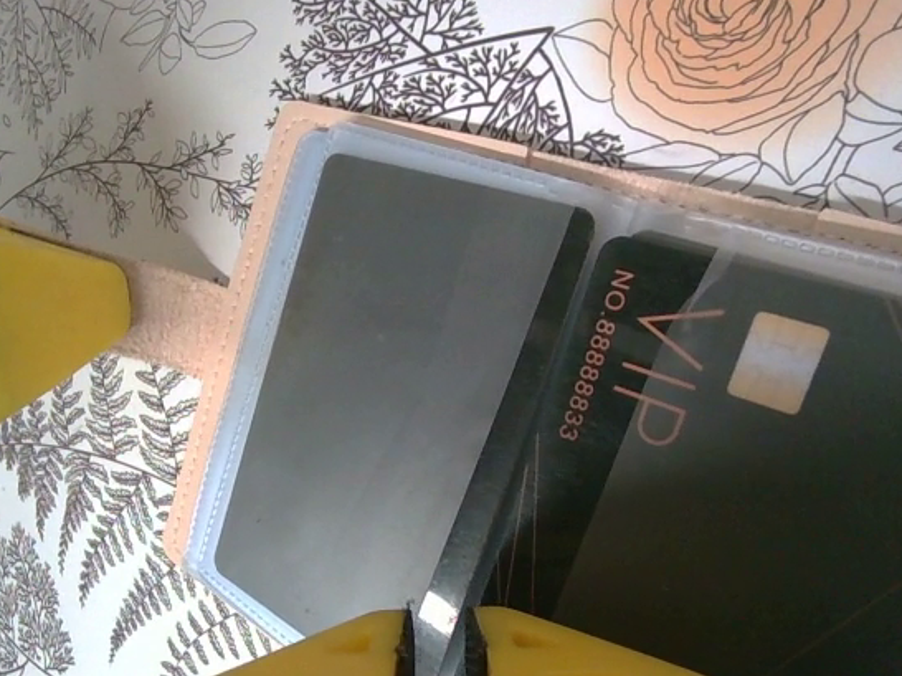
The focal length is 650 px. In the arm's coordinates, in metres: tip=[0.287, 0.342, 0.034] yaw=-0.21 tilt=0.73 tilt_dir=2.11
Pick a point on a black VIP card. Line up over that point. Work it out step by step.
Black VIP card: at (726, 475)
Where the gripper would land: (475, 618)
Gap right in the picture ≈ 0.038 m
Gap up in the picture ≈ 0.023 m
Picture right, in the arm's axes = (cos(yaw), sin(yaw)) = (cos(-0.21), sin(-0.21)) = (0.978, -0.208)
Picture up, in the arm's axes = (-sin(yaw), cos(yaw)) = (0.208, 0.978)
Move = gap right * picture right + gap up * picture up = 0.038 * (0.978, -0.208) + 0.023 * (0.208, 0.978) = (0.042, 0.015) m
New position = tip + move = (0.287, 0.342) + (0.042, 0.015) = (0.329, 0.357) m
Distance to move = sqrt(0.042^2 + 0.015^2) = 0.045 m
Lined up already (within 0.02 m)? 0.045 >= 0.02, so no
